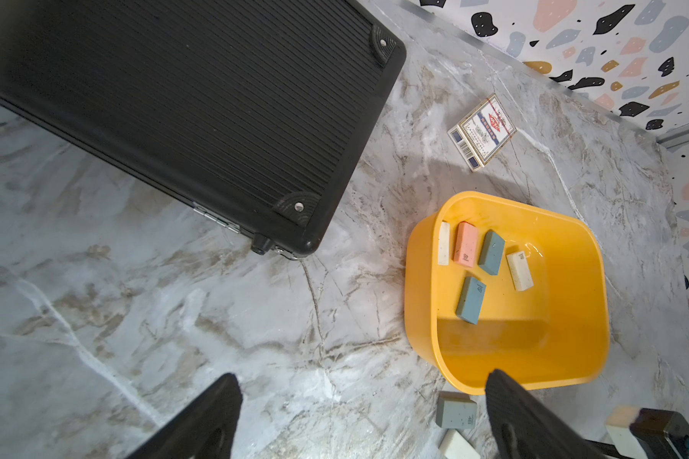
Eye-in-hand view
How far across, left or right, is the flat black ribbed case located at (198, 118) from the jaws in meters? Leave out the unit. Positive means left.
0.104
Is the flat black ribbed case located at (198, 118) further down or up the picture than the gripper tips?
up
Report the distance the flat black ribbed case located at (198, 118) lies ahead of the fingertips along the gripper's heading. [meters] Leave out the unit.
0.116
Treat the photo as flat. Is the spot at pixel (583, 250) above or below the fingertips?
above
